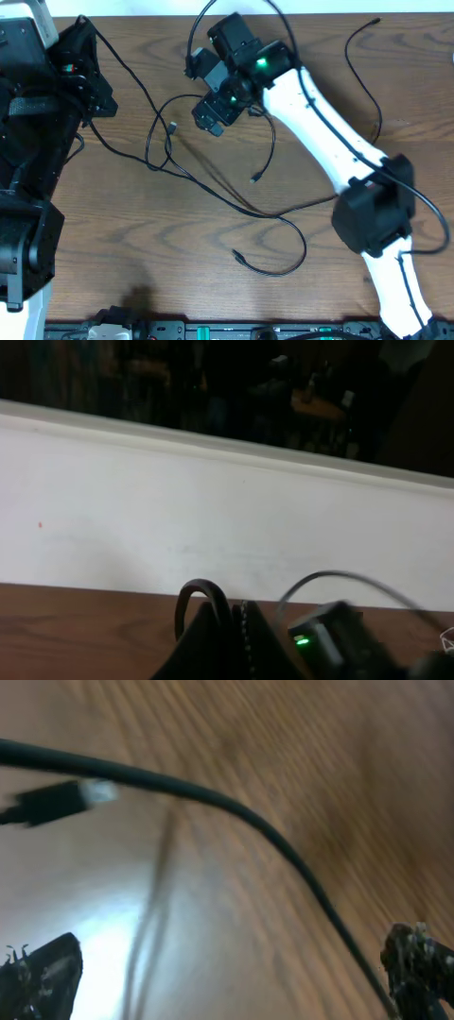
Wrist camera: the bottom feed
the small plug @ x=59, y=800 width across ... 0.03 m
